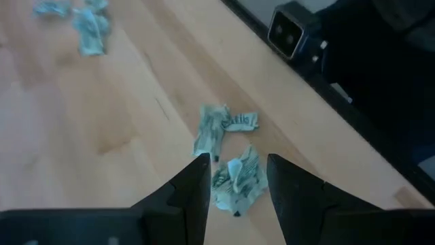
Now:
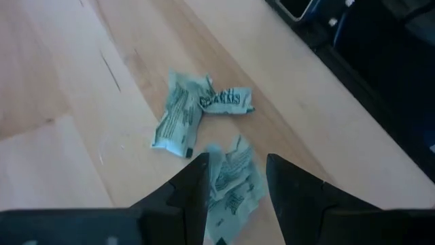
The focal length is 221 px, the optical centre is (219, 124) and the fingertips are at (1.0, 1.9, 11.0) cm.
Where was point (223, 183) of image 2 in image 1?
[240, 182]
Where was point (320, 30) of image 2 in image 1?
[308, 64]
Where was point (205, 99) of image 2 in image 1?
[225, 122]
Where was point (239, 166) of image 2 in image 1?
[250, 169]
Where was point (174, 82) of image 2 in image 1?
[203, 112]
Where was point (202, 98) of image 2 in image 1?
[223, 121]
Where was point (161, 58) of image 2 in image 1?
[194, 96]
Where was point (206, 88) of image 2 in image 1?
[225, 114]
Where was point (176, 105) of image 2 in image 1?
[206, 127]
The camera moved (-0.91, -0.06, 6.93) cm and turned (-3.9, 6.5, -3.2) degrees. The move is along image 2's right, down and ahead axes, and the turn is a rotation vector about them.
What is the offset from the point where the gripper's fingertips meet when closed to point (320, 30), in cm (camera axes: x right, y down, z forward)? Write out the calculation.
Match in image 1: (308, 64)
Lens distortion: small
With the camera's turn undone = (308, 64) rotated by (3.9, -6.5, 3.2) degrees = (285, 55)
Disparity in x = 285 − 320 = -35 px
Pixels from centre = 285 − 219 = 66 px
Depth = (focal length × move right − pixels from centre × move ahead) / disparity = (221 × (-0.91) − 66 × 6.93) / (-35) = (-201.11 − 457.38) / (-35) = -658.49 / (-35) = 18.8 cm
Right of the camera = (x − centre x) × depth / focal length = (320 − 219) × 18.8 / 221 = 8.6 cm
Down from the camera = (y − centre y) × depth / focal length = (30 − 124) × 18.8 / 221 = -8.0 cm
Offset = (right, down, depth) − fingertips = (8.6, -8.0, 18.8) − (1.0, 1.9, 11.0) = (7.6, -9.9, 7.8) cm
Between the fingers? no
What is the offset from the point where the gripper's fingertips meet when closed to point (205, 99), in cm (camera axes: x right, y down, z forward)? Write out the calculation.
Match in image 1: (225, 122)
Lens distortion: small
With the camera's turn undone = (225, 122) rotated by (3.9, -6.5, 3.2) degrees = (200, 107)
Disparity in y = 107 − 99 = 8 px, too small to triangulate
Depth ≈ 14.8 cm
Right of the camera = (x − centre x) × depth / focal length = (205 − 219) × 14.8 / 221 = -0.9 cm
Down from the camera = (y − centre y) × depth / focal length = (99 − 124) × 14.8 / 221 = -1.7 cm
Offset = (right, down, depth) − fingertips = (-0.9, -1.7, 14.8) − (1.0, 1.9, 11.0) = (-1.9, -3.6, 3.8) cm
Between the fingers? no
